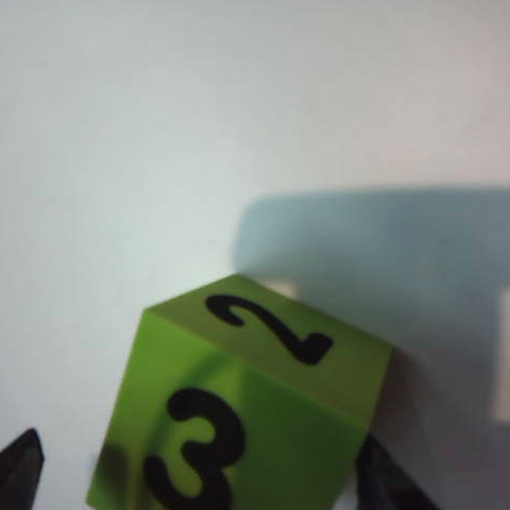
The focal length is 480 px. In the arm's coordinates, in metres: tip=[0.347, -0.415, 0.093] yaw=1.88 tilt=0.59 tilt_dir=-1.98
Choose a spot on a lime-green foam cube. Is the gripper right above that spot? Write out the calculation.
Lime-green foam cube: at (240, 409)
Going straight down, the gripper lands at: (196, 448)
Gap right in the image ≈ 0.009 m
Gap up in the image ≈ 0.011 m
Image right, in the arm's axes = (cos(yaw), sin(yaw)) = (cos(1.88), sin(1.88)) = (-0.304, 0.953)
Image up, in the arm's axes = (-sin(yaw), cos(yaw)) = (-0.953, -0.304)
Move = gap right * image right + gap up * image up = 0.009 * (-0.304, 0.953) + 0.011 * (-0.953, -0.304) = (-0.013, 0.005) m
New position = tip + move = (0.347, -0.415) + (-0.013, 0.005) = (0.334, -0.410) m
Length of the move = sqrt((-0.013)^2 + 0.005^2) = 0.014 m
Lined up (within 0.02 m)? 0.014 < 0.02, so yes
